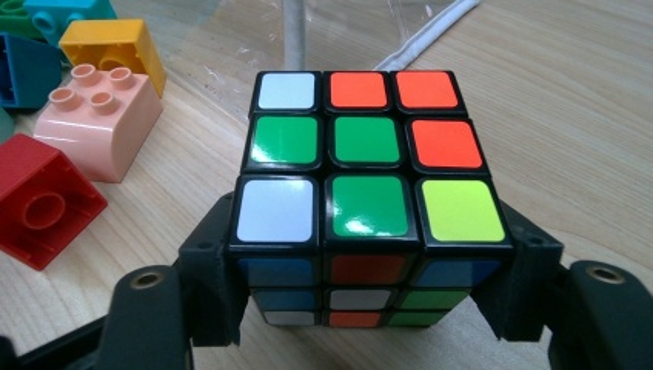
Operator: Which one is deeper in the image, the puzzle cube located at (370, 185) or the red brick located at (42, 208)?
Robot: The red brick
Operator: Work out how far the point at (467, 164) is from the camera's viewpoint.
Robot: Approx. 7.0 cm
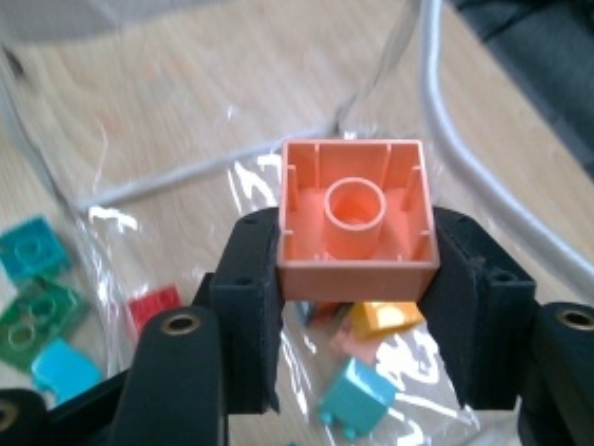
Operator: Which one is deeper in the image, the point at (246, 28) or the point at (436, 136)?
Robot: The point at (246, 28)
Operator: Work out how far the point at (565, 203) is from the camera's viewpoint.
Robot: Approx. 36.6 cm
